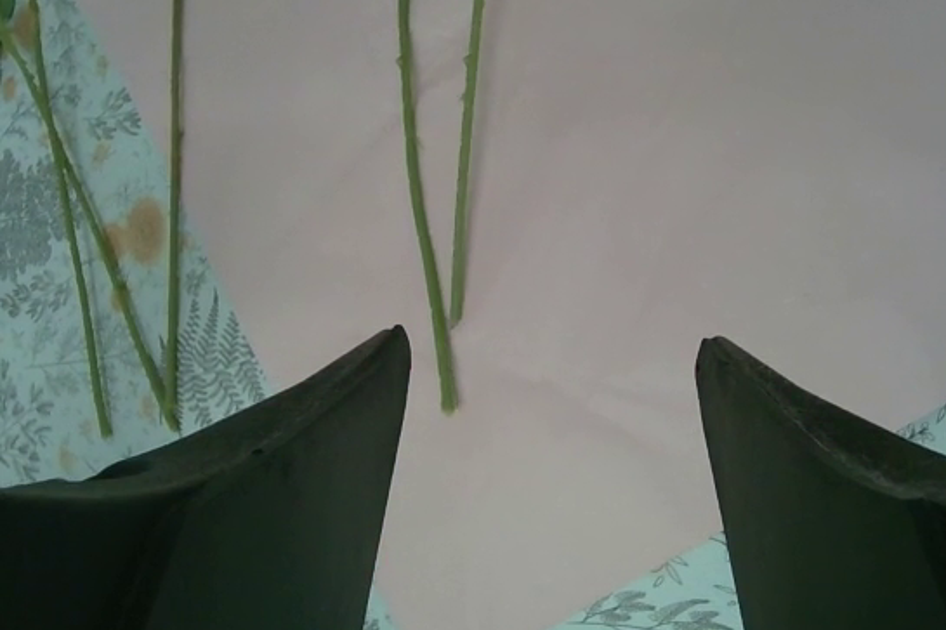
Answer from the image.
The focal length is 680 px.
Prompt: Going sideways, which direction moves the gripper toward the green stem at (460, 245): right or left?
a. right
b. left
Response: b

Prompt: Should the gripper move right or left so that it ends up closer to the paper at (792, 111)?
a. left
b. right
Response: b

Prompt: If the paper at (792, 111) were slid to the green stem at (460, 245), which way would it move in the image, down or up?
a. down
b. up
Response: a

